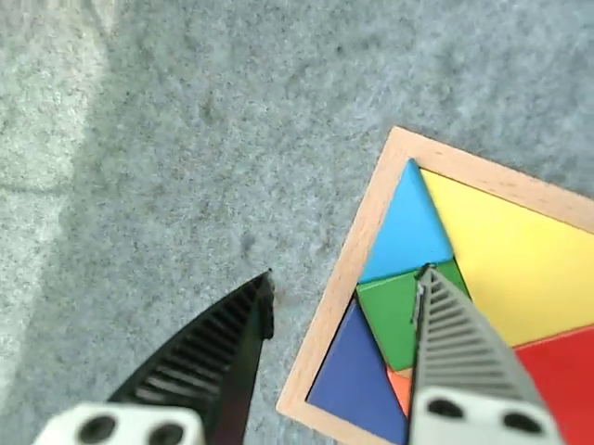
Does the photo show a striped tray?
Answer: no
Give a pixel on the tray, and its distance along the optical axis in inches.
Answer: (370,216), 5.8 inches
Is the gap between the camera and pixel (21,255) smaller than 13 inches?
Answer: yes
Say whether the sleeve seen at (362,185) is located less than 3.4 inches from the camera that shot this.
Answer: I don't see a sleeve.
Between pixel (355,91) and the carpet seen at (187,139), how far is it (inches)? Reply in plain English.
Answer: About 2.6 inches, straight-line.
